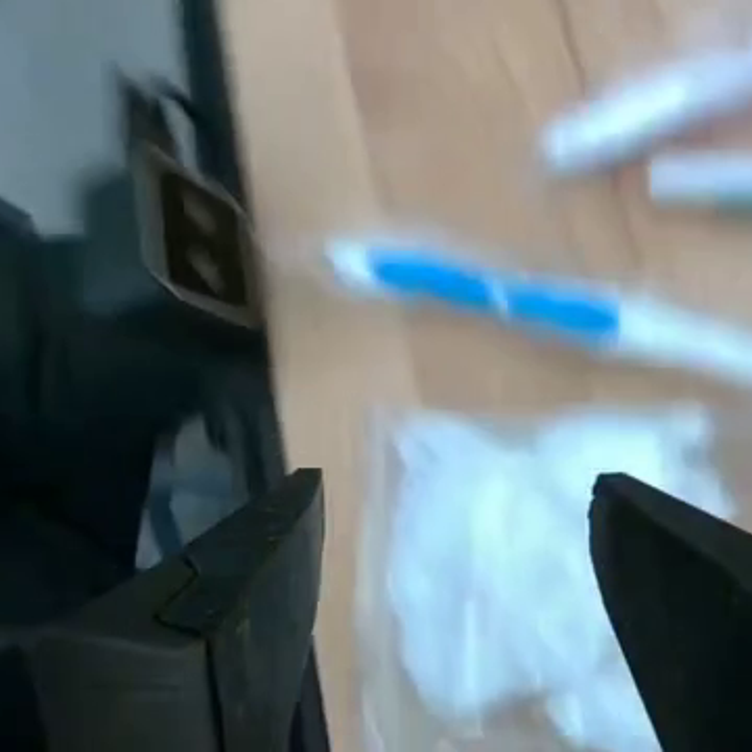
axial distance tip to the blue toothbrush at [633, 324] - 6.1 cm
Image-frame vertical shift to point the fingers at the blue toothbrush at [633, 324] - Up
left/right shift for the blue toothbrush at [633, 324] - 4.9 cm to the right
